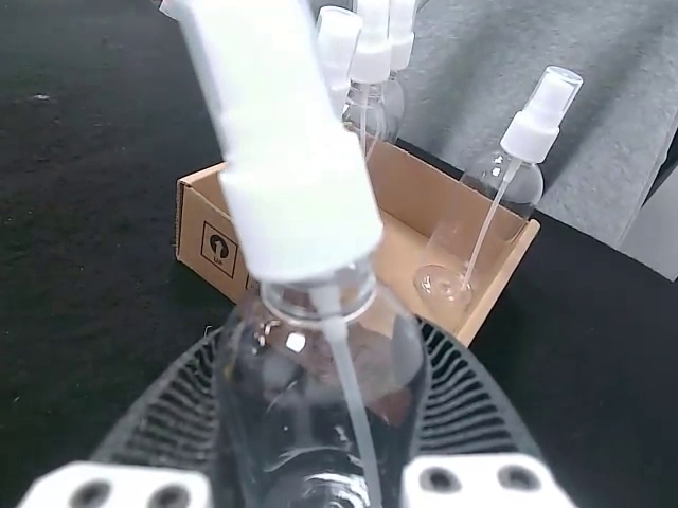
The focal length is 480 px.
the surface at (303, 379) vs the surface at (137, 180), which is further away the surface at (137, 180)
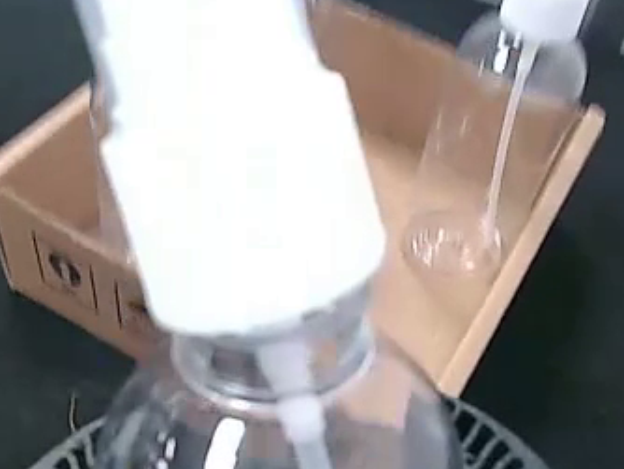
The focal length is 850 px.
the surface at (439, 266) vs the surface at (174, 34), which is further away the surface at (439, 266)
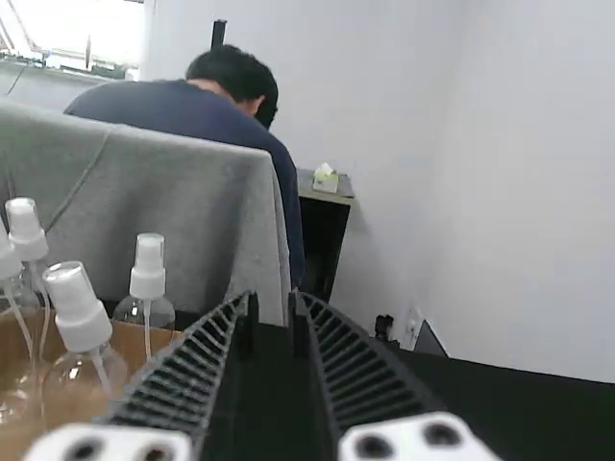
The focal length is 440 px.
the surface at (466, 270) vs the surface at (601, 43), which is further away the surface at (466, 270)
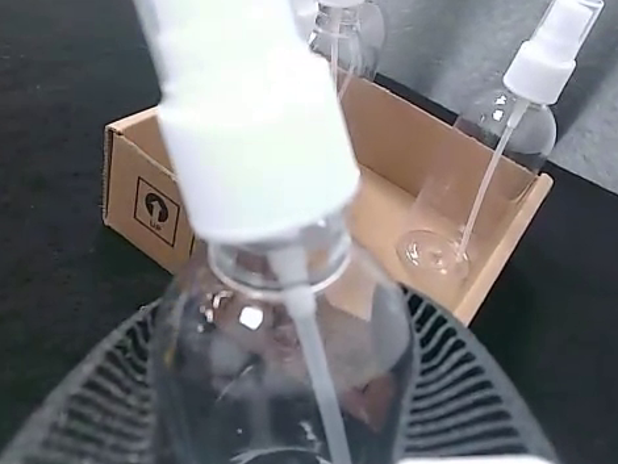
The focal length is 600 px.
the surface at (80, 245) vs the surface at (318, 384), which is further away the surface at (80, 245)
